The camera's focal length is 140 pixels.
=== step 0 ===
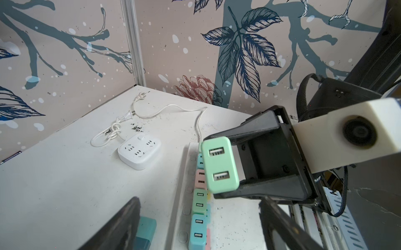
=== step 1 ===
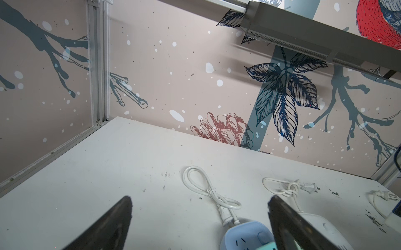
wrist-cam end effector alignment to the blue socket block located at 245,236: right: 7.7 cm, down: 17.7 cm
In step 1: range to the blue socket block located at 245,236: 23.4 cm
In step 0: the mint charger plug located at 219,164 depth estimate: 11.3 cm
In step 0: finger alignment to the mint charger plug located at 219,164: right: 1.7 cm, up: 0.9 cm
